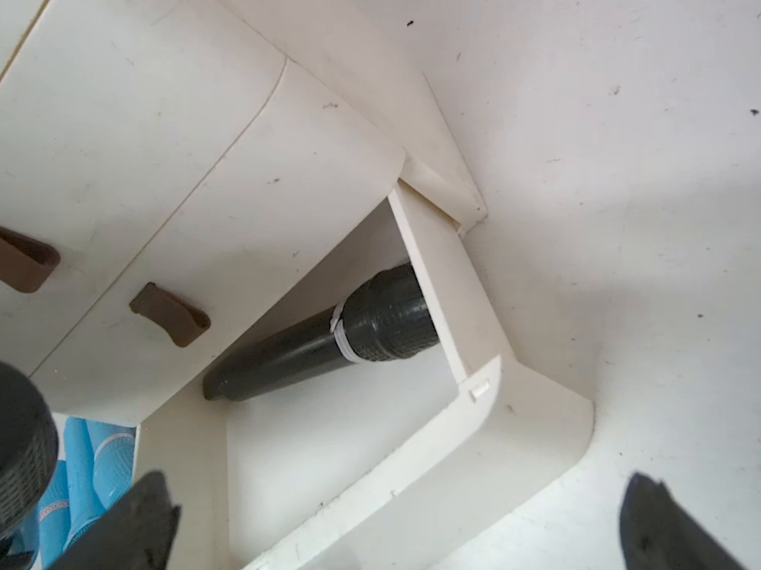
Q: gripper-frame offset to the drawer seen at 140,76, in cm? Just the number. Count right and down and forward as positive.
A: (-9.5, -4.3, +13.2)
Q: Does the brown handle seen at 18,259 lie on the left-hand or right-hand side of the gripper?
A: left
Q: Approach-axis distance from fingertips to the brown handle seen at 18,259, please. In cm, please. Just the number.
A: 12.4
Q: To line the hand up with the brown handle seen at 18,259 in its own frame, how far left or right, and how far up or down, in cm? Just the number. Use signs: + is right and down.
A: (-15.9, +2.8)
